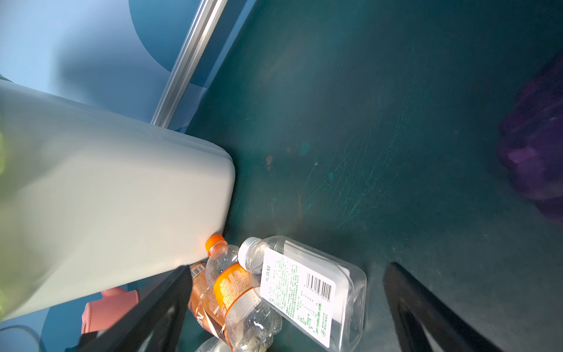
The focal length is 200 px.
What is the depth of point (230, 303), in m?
0.238
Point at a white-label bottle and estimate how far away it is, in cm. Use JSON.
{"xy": [311, 285], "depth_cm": 18.8}
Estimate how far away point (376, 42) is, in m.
0.219
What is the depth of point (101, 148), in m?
0.206
